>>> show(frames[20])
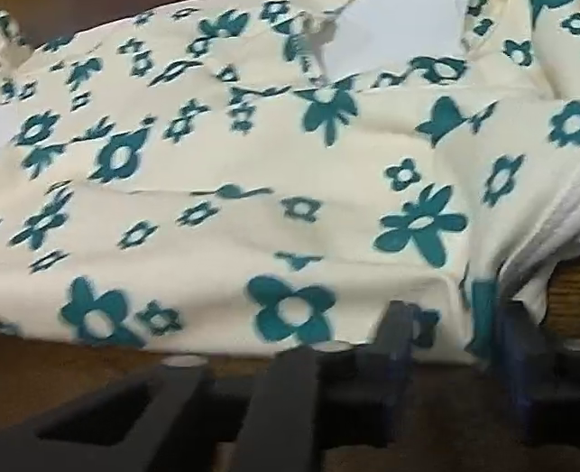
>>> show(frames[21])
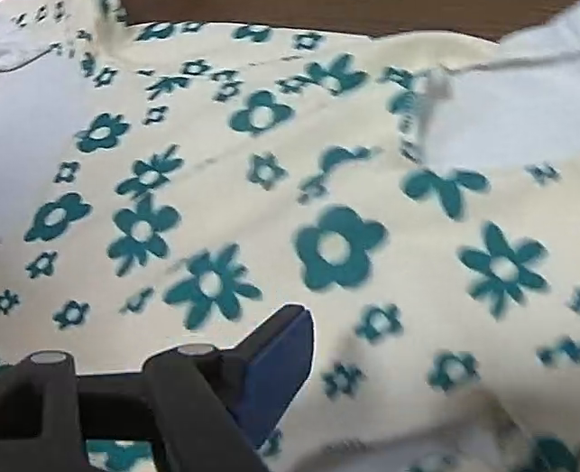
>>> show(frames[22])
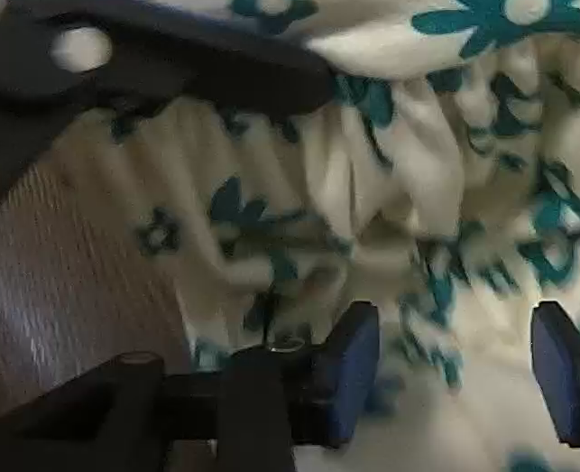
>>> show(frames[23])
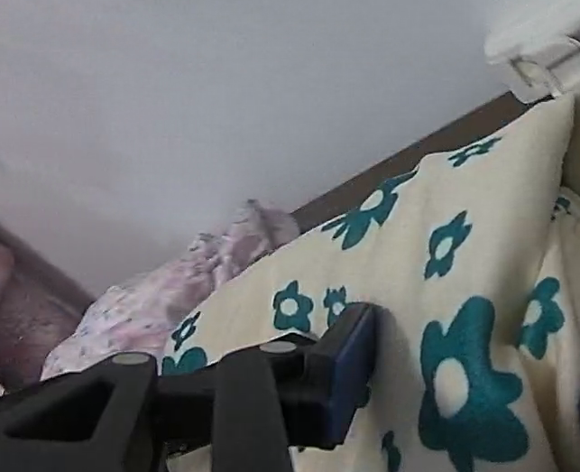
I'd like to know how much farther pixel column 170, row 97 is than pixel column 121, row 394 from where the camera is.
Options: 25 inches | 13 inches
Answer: 13 inches
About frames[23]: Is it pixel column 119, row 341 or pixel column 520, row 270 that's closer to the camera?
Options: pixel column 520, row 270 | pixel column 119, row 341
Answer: pixel column 520, row 270
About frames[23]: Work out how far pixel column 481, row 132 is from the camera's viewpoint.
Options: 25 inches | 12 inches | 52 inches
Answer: 12 inches
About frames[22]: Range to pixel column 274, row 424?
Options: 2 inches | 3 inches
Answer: 3 inches
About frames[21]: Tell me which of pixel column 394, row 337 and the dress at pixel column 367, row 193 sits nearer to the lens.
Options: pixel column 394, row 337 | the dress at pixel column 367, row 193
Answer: pixel column 394, row 337
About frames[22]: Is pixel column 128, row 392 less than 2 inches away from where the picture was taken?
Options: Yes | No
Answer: No
